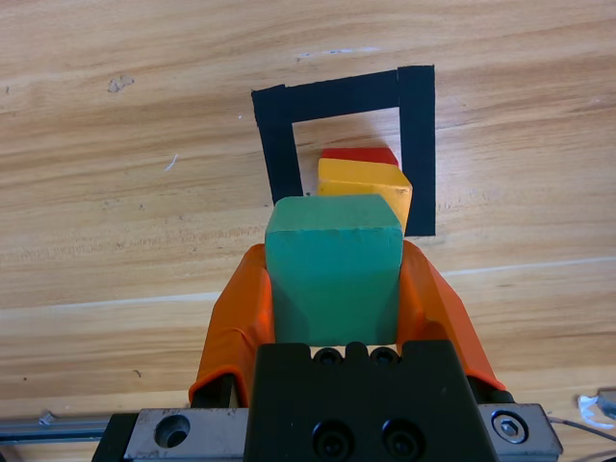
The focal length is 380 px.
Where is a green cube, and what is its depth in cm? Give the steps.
Pixel: (334, 279)
Endpoints: (268, 272), (400, 269)
Span in the image = √((400 − 268)² + (272 − 269)²) = 132 px
Physical span ≈ 4.2 cm
Distance from the camera = focal length × physical span ÷ span in the image = 380 × 4.2 ÷ 132 = 12.1 cm
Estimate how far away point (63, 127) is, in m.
0.232
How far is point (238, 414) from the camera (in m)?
0.075
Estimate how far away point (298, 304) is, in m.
0.125
